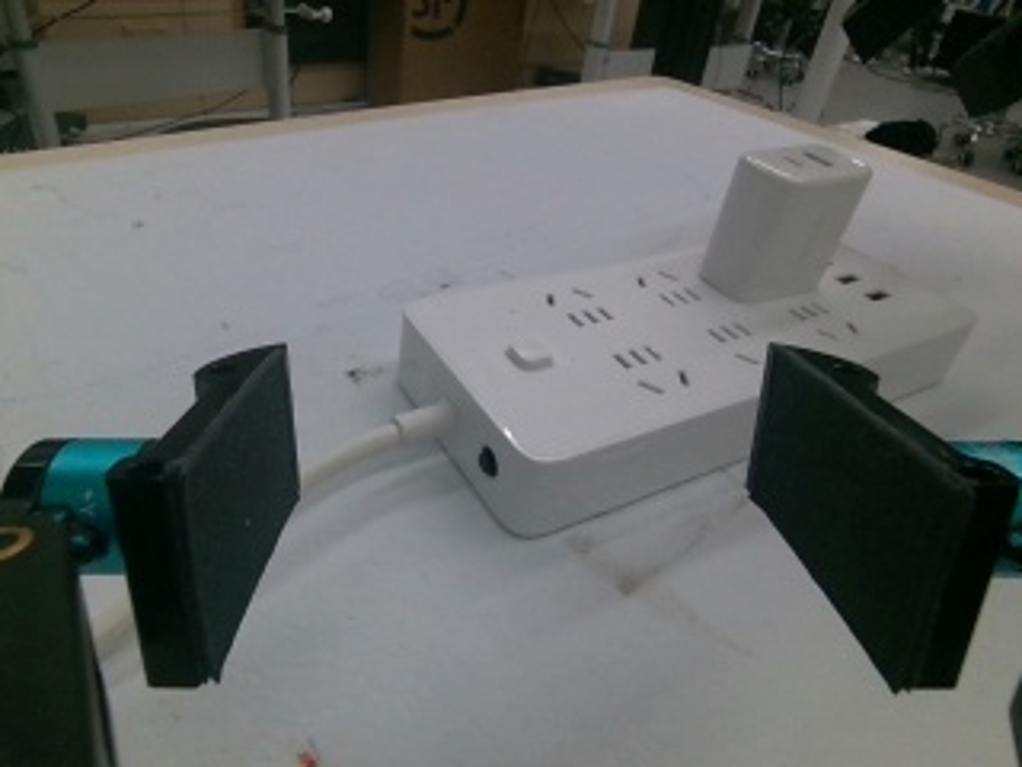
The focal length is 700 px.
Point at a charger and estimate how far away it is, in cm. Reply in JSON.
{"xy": [787, 218], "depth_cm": 23.7}
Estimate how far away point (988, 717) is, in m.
0.165
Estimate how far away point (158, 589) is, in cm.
7.3
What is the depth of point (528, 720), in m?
0.154
